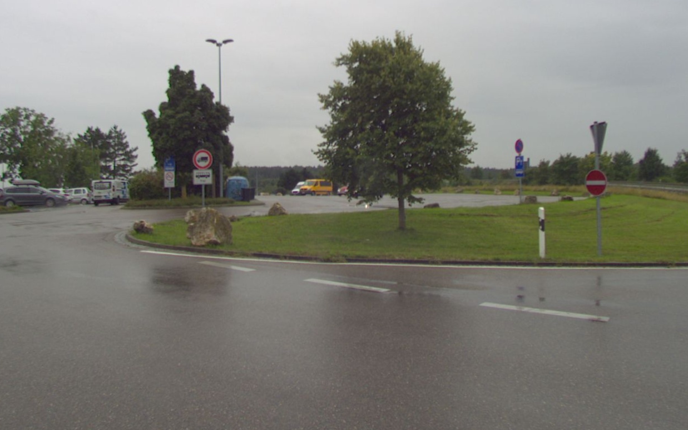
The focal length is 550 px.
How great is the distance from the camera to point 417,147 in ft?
48.9

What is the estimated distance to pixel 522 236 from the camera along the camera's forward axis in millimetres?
16497

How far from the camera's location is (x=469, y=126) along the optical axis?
660 inches

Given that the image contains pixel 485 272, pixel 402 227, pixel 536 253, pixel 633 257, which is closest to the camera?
pixel 485 272

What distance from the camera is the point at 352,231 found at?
56.0 ft

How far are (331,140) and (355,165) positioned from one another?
0.96m

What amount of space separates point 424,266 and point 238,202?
2593 cm

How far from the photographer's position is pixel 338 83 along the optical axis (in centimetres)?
1568

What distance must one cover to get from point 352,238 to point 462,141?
3935 millimetres

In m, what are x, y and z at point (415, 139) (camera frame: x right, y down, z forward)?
(1.99, -2.05, 15.45)

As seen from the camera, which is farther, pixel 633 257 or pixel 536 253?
pixel 536 253

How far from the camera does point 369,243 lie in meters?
14.6

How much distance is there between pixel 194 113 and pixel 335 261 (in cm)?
2186

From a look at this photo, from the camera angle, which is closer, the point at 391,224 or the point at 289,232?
the point at 289,232

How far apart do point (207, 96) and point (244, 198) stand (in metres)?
6.95

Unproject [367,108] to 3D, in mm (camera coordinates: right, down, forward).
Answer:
(647, -2875, 15217)

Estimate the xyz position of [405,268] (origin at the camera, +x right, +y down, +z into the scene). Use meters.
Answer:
(1.16, 0.97, 10.67)

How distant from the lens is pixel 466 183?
14.4 meters

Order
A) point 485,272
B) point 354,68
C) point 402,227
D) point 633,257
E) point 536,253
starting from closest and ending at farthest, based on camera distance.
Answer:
point 485,272
point 633,257
point 536,253
point 354,68
point 402,227

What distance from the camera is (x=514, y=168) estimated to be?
24.0 meters

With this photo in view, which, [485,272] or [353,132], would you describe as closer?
[485,272]

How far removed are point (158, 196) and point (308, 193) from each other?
135ft

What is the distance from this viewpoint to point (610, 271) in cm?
1085
